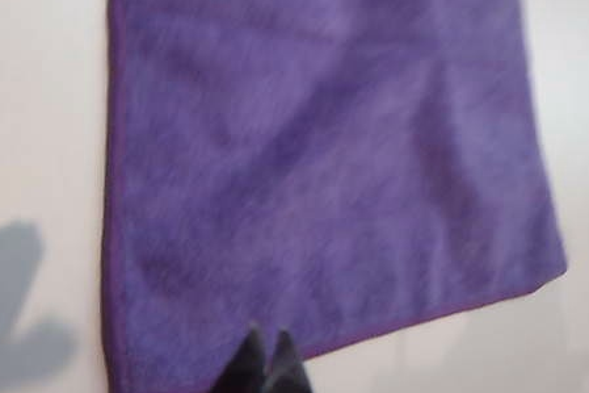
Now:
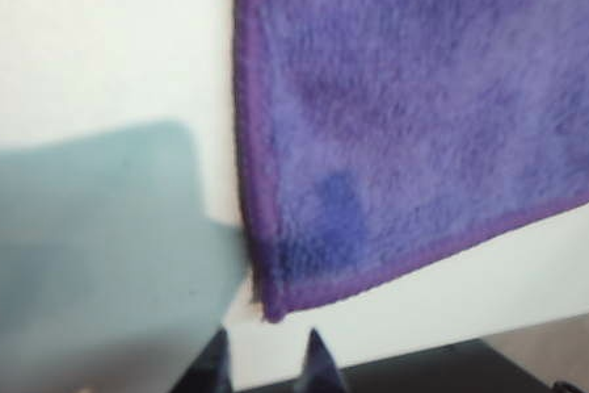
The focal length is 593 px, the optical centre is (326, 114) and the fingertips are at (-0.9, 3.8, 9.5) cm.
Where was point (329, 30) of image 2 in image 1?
[158, 230]
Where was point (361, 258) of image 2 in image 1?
[181, 377]
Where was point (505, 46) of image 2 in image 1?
[264, 239]
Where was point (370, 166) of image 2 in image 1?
[187, 315]
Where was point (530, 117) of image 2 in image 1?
[291, 285]
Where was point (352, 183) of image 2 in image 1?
[175, 325]
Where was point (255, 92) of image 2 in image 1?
[114, 264]
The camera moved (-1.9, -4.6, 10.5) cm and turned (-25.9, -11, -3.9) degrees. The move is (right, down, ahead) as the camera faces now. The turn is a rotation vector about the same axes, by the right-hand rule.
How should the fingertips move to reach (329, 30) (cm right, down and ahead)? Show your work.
Same point in image 1: (158, 230)
Lens distortion: small
Corrected for the turn = (158, 230) rotated by (25.9, 11, 3.9) degrees = (278, -51)
Shift in y = -51 − 30 = -81 px
Pixels from centre = -51 − 114 = -165 px
Depth = (focal length × move down − pixels from centre × move ahead) / shift = (593 × (-4.6) − (-165) × 10.5) / (-81) = (-2727.8 − (-1732.5)) / (-81) = -995.3 / (-81) = 12.3 cm
Right of the camera = (x − centre x) × depth / focal length = (329 − 326) × 12.3 / 593 = 0.1 cm
Down from the camera = (y − centre y) × depth / focal length = (30 − 114) × 12.3 / 593 = -1.7 cm
From the fingertips = (right, down, depth) − fingertips = (0.1, -1.7, 12.3) − (-0.9, 3.8, 9.5) = (1.0, -5.5, 2.8) cm
Between the fingers? no
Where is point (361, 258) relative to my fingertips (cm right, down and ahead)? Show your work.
Same point in image 1: (181, 377)
Lens distortion: small
Corrected for the turn = (181, 377) rotated by (25.9, 11, 3.9) degrees = (299, 85)
Shift in y = 85 − 258 = -173 px
Pixels from centre = 85 − 114 = -29 px
Depth = (focal length × move down − pixels from centre × move ahead) / shift = (593 × (-4.6) − (-29) × 10.5) / (-173) = (-2727.8 − (-304.5)) / (-173) = -2423.3 / (-173) = 14.0 cm
Right of the camera = (x − centre x) × depth / focal length = (361 − 326) × 14.0 / 593 = 0.8 cm
Down from the camera = (y − centre y) × depth / focal length = (258 − 114) × 14.0 / 593 = 3.4 cm
From the fingertips = (right, down, depth) − fingertips = (0.8, 3.4, 14.0) − (-0.9, 3.8, 9.5) = (1.7, -0.4, 4.5) cm
Between the fingers? no
